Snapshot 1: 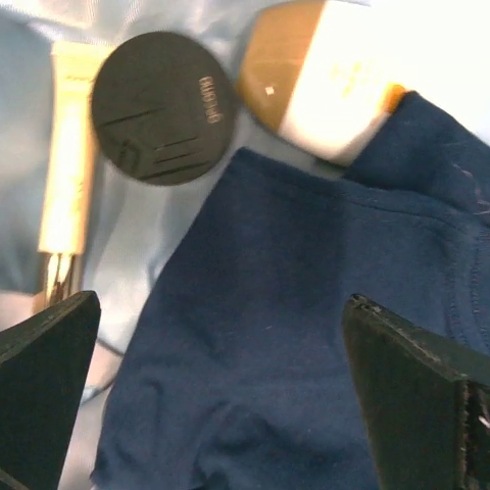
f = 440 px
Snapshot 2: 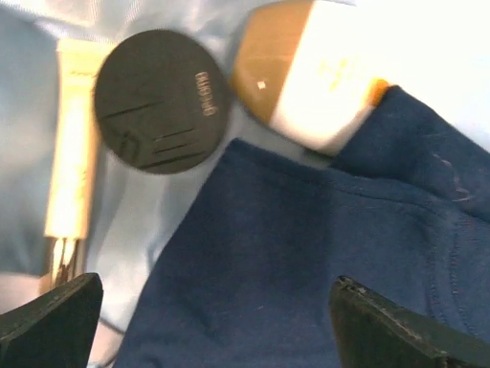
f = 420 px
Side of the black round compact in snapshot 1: left.
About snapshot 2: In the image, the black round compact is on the left.
